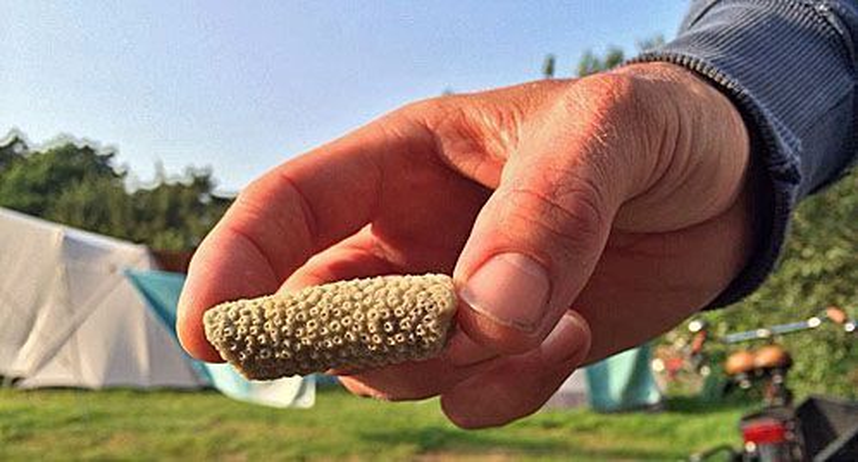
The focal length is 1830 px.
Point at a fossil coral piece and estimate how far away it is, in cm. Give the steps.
Location: (335, 326)
Edges: (211, 342), (453, 311)
Apparent span = sqrt((453 - 211)^2 + (342 - 311)^2) = 244 px
Real span: about 5.7 cm
Depth = focal length * real span / apparent span = 1830 * 5.7 / 244 = 42.8 cm
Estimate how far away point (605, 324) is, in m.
0.569
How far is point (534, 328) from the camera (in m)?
0.423
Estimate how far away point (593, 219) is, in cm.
43.6
